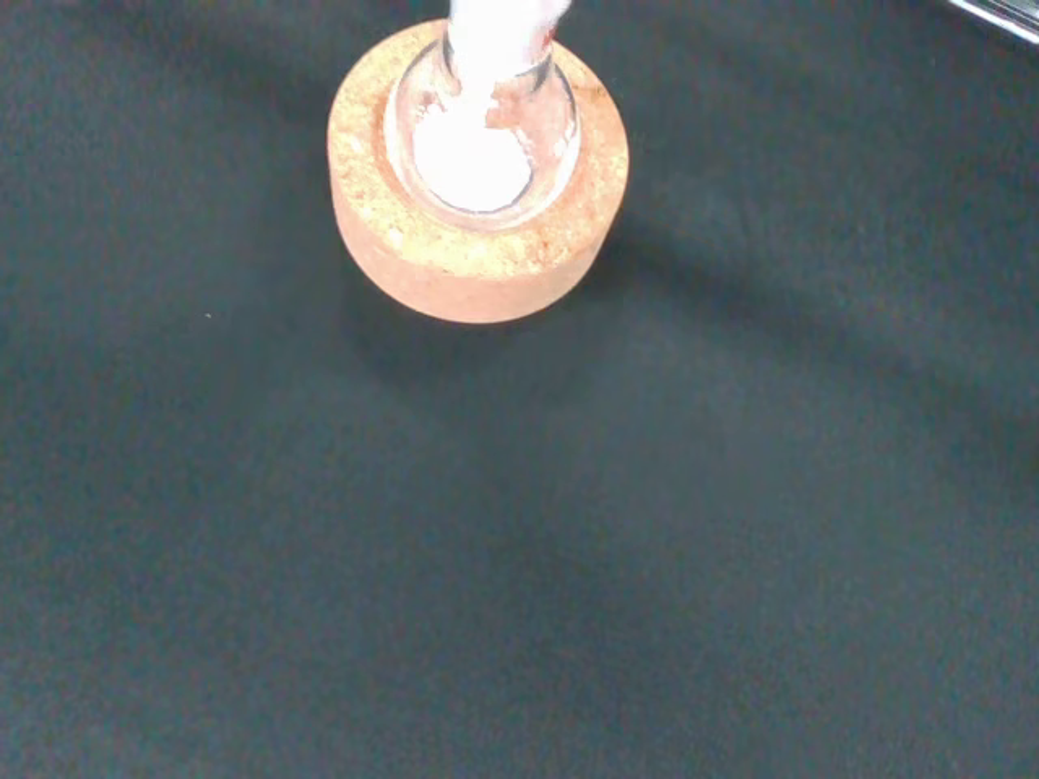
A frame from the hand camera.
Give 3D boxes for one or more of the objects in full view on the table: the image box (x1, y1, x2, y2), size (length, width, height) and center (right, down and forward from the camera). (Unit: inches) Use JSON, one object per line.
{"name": "clear glass object", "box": [383, 18, 581, 232], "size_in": [1.9, 1.3, 3.0], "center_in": [-0.4, -2.4, 9.7]}

